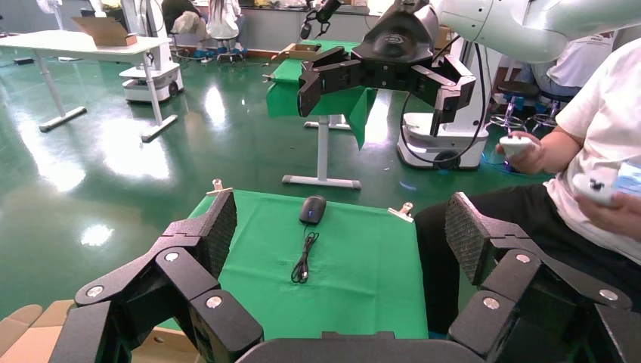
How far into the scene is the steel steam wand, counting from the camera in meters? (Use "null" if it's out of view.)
null
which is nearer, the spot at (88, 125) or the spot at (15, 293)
The spot at (15, 293).
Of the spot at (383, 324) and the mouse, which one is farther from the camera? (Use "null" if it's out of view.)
The mouse.
